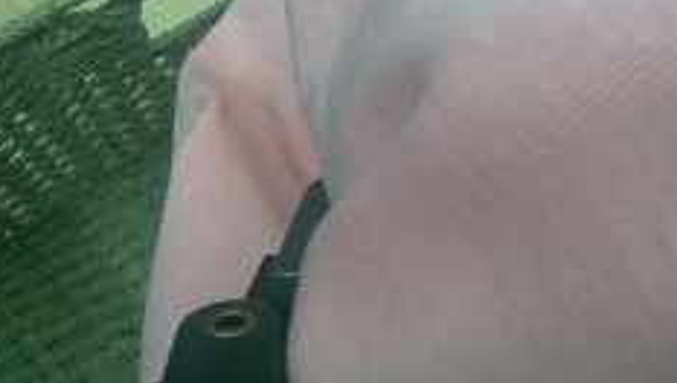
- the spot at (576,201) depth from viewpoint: 6 centimeters
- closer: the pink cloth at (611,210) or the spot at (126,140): The pink cloth at (611,210)
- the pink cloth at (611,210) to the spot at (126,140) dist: 27 centimeters
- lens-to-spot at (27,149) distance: 26 centimeters
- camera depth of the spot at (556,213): 6 centimeters
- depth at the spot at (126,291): 30 centimeters
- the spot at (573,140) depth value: 6 centimeters
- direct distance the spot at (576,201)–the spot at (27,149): 25 centimeters
